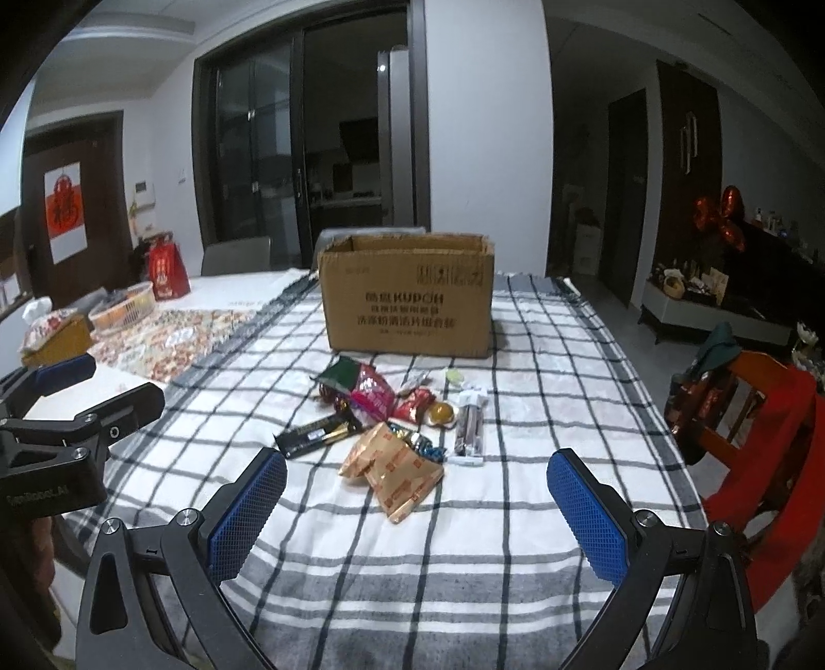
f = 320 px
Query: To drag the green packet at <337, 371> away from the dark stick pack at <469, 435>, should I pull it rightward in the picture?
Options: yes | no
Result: no
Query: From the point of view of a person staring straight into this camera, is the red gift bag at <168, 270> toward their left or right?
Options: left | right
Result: right
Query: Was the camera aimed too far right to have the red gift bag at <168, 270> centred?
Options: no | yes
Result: yes
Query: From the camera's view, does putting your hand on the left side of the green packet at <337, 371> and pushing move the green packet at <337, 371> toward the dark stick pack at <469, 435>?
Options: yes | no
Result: yes
